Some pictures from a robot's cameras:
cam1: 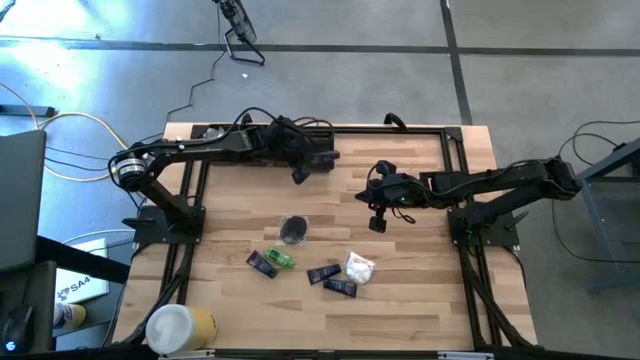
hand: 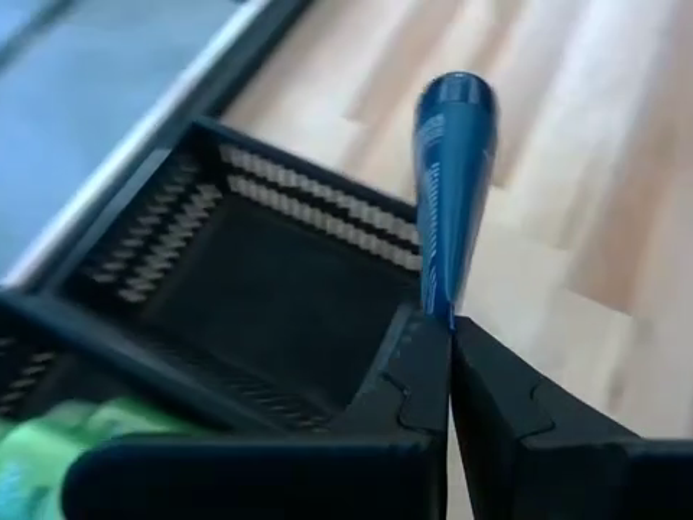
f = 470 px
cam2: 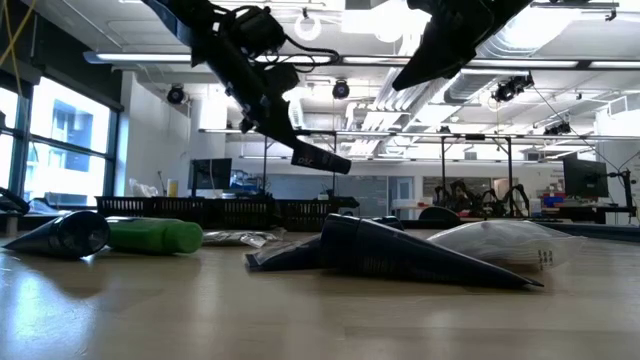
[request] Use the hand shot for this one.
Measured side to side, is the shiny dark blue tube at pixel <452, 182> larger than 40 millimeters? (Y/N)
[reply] N.
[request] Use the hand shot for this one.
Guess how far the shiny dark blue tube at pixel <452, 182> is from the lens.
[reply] 120 millimeters.
